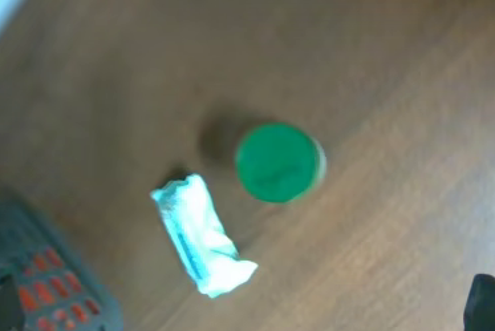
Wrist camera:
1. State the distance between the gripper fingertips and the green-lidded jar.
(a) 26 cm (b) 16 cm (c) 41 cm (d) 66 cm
(a) 26 cm
